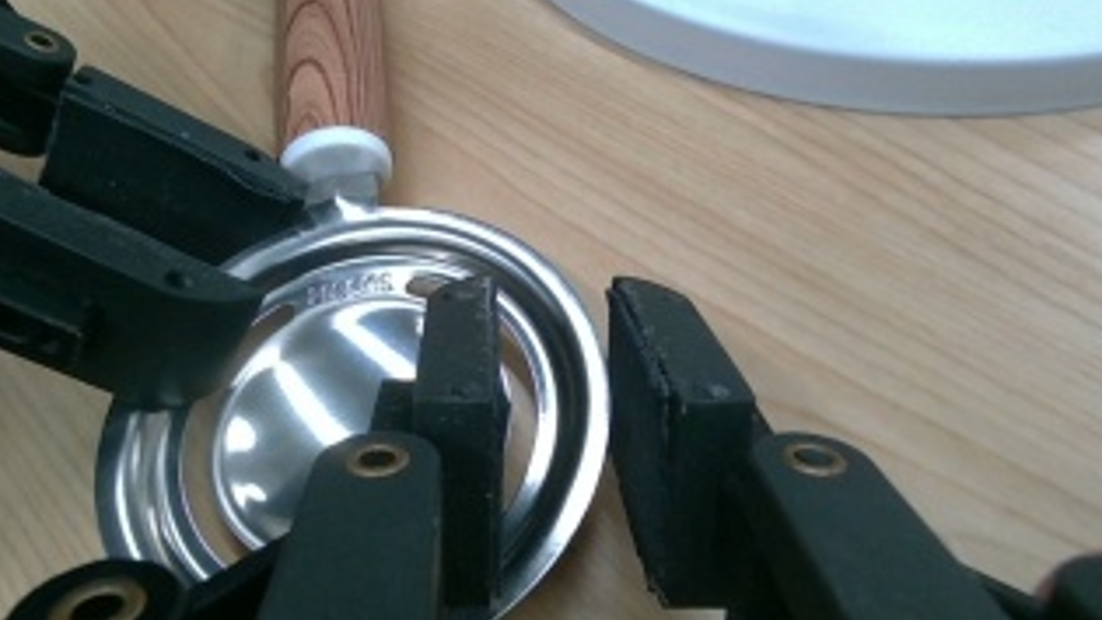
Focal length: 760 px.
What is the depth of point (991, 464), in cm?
10.6
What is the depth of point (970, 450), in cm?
10.8
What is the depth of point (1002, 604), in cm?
6.1
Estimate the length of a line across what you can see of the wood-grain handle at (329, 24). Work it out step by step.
Physical size ~ 2.0 cm
Opposite edges: (281, 24), (379, 24)
Apparent size = 379 - 281 = 98 px
